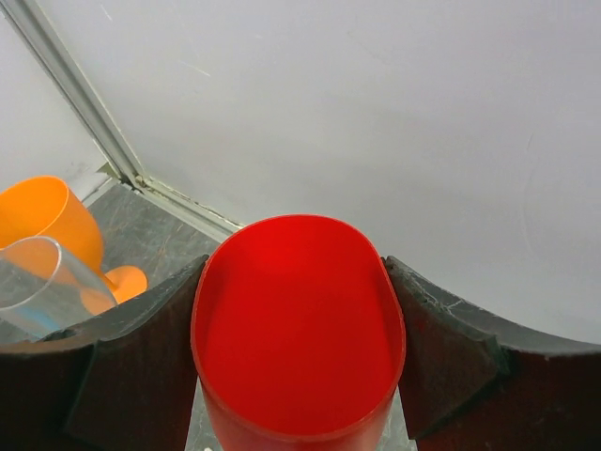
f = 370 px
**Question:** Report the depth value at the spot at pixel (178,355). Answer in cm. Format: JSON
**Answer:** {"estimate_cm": 10.8}

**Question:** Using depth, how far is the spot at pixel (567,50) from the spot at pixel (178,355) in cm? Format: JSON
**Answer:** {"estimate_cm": 19.8}

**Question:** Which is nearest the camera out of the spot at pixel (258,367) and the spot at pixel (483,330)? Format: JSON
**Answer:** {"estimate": "spot at pixel (483,330)"}

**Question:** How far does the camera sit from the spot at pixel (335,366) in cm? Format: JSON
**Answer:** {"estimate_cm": 15.5}

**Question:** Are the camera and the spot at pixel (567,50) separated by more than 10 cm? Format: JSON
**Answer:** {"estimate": true}

